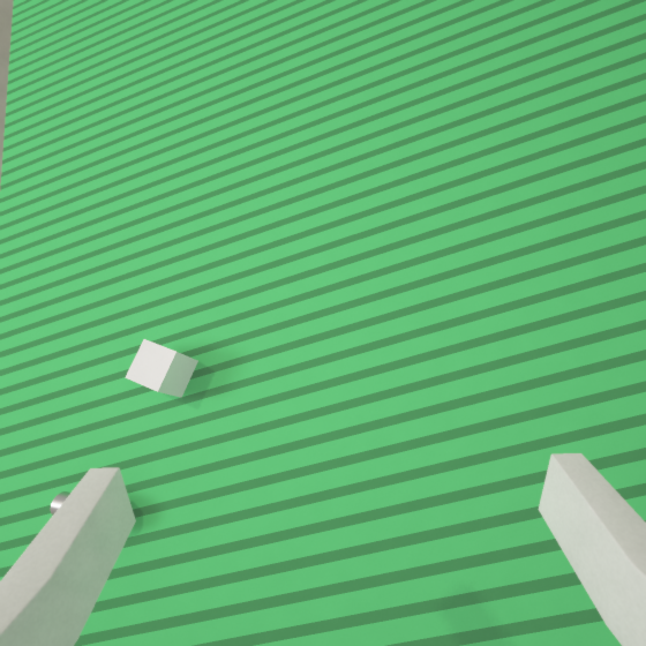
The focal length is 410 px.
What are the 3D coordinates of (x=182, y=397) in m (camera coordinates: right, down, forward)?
(-0.094, 0.050, 0.277)

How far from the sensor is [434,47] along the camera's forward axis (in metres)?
0.317

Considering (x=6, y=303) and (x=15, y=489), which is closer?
(x=15, y=489)

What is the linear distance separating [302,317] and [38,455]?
0.690ft

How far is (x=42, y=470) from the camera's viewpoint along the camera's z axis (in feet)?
0.938

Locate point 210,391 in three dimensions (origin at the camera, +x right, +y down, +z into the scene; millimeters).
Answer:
(-75, 46, 274)

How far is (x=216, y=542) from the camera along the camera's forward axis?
0.243 m

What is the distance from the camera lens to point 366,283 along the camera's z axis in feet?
0.890

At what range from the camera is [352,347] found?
260mm

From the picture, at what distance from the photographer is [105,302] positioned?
31.7 cm

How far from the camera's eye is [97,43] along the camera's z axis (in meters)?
0.421

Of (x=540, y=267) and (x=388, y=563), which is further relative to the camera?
(x=540, y=267)

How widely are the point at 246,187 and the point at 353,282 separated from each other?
4.73 inches

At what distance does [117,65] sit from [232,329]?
314 millimetres

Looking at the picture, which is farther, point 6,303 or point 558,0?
point 6,303

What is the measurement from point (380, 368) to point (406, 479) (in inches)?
2.53

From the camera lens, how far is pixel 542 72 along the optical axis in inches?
11.35
